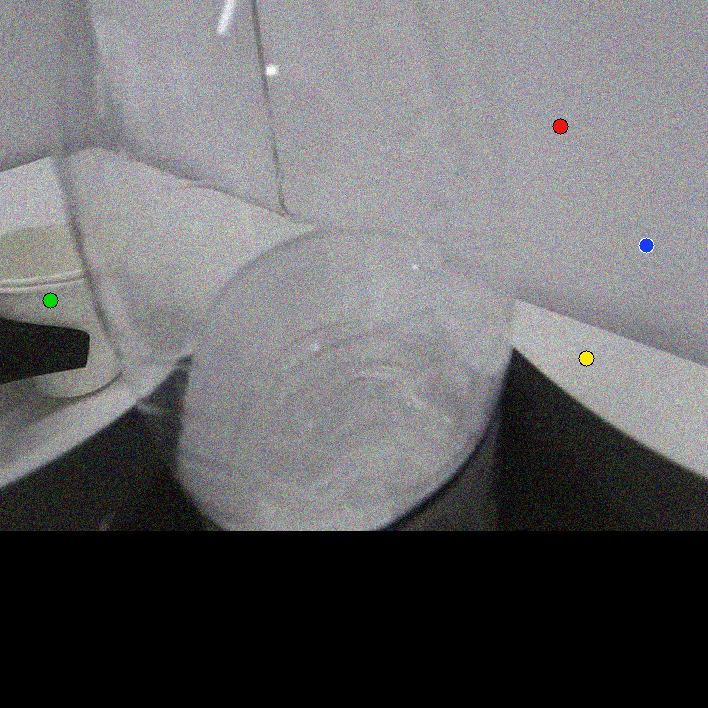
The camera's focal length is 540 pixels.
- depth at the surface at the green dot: 0.31 m
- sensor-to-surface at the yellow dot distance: 0.34 m
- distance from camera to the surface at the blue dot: 0.33 m
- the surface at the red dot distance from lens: 0.33 m
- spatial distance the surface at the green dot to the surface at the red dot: 0.31 m
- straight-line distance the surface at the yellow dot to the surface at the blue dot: 0.08 m
